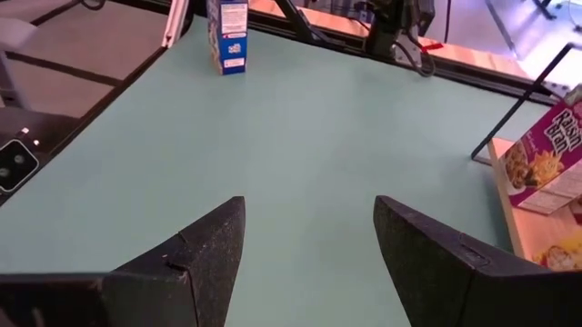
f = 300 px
Query: Is the box seen at 542,159 to the gripper's left or to its right?
Result: right
Query: Along the gripper's axis, how far is the box seen at 542,159 ahead of the jaws?
Result: 19.1 cm
